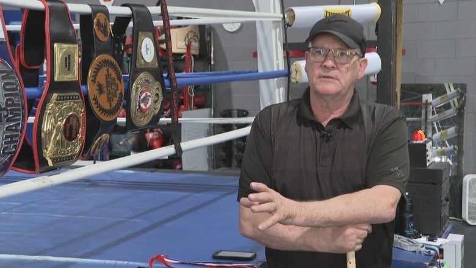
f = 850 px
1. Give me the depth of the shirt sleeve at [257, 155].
~2.87 m.
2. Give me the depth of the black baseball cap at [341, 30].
~2.76 m.
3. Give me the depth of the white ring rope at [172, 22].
~4.47 m.
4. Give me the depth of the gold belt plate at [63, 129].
~2.89 m.
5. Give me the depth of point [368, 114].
~2.85 m.
